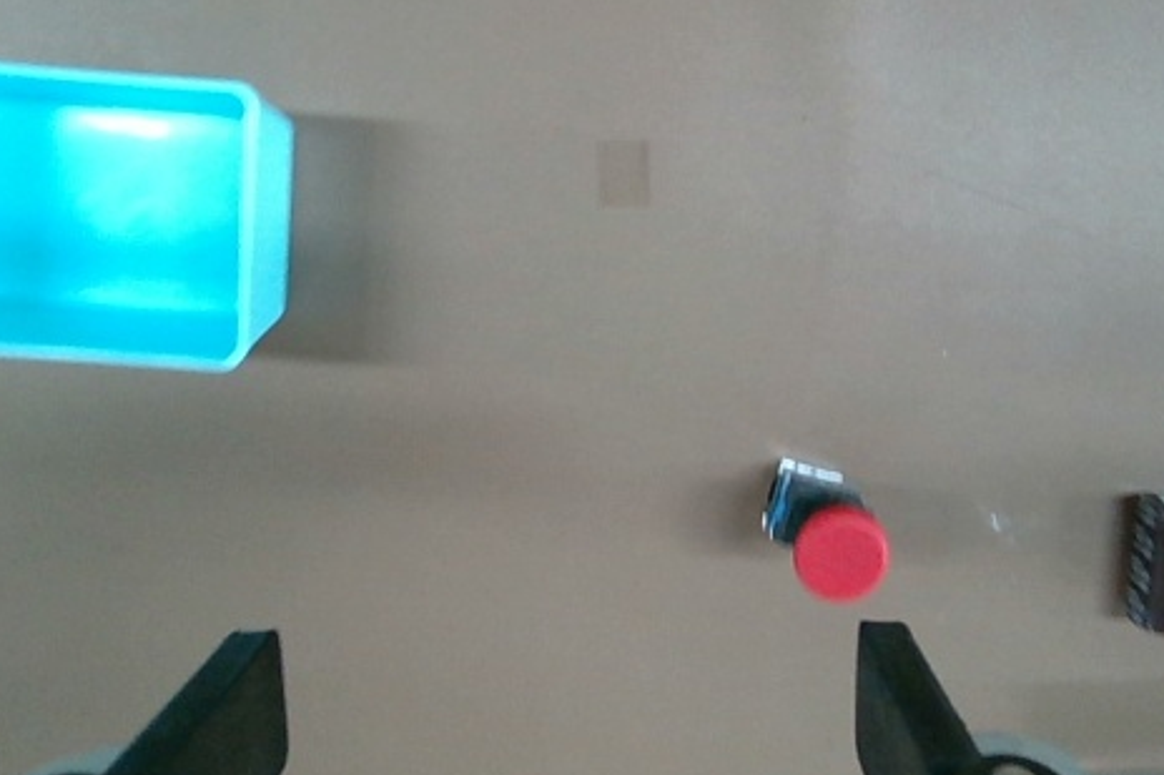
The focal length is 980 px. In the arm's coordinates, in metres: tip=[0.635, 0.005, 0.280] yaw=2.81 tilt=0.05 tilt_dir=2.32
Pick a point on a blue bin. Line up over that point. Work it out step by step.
Blue bin: at (66, 209)
Spot straight below the gripper: (588, 345)
Error right in the image ≈ -0.236 m
Error up in the image ≈ 0.068 m
Image right, in the arm's axes = (cos(yaw), sin(yaw)) = (cos(2.81), sin(2.81)) = (-0.946, 0.326)
Image up, in the arm's axes = (-sin(yaw), cos(yaw)) = (-0.326, -0.946)
Move = error right × image right + error up × image up = -0.236 × (-0.946, 0.326) + 0.068 × (-0.326, -0.946) = (0.201, -0.141) m
Target = tip + move = (0.635, 0.005) + (0.201, -0.141) = (0.836, -0.136) m
Length of the move = √(0.201² + (-0.141)²) = 0.246 m
Lined up before the move (within 0.02 m)? 0.246 ≥ 0.02, so no
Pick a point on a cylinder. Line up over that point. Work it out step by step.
Cylinder: at (1162, 563)
Spot straight below the gripper: (588, 345)
Error right in the image ≈ 0.272 m
Error up in the image ≈ -0.109 m
Image right, in the arm's axes = (cos(yaw), sin(yaw)) = (cos(2.81), sin(2.81)) = (-0.946, 0.326)
Image up, in the arm's axes = (-sin(yaw), cos(yaw)) = (-0.326, -0.946)
Move = error right × image right + error up × image up = 0.272 × (-0.946, 0.326) + (-0.109) × (-0.326, -0.946) = (-0.222, 0.192) m
Target = tip + move = (0.635, 0.005) + (-0.222, 0.192) = (0.413, 0.197) m
Length of the move = √((-0.222)² + 0.192²) = 0.294 m
Lined up before the move (within 0.02 m)? 0.294 ≥ 0.02, so no
